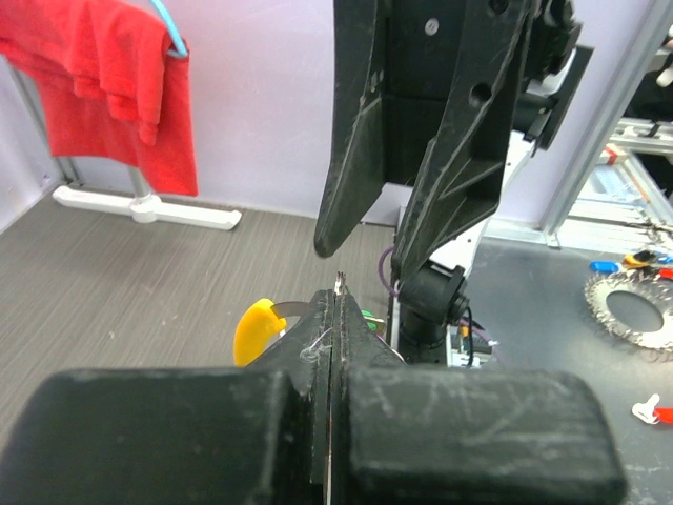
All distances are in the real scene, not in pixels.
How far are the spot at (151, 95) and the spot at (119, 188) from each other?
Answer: Approx. 42.6 centimetres
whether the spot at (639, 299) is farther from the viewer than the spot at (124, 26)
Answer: Yes
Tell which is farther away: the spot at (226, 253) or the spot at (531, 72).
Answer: The spot at (226, 253)
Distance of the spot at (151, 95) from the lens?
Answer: Approx. 50.7 centimetres
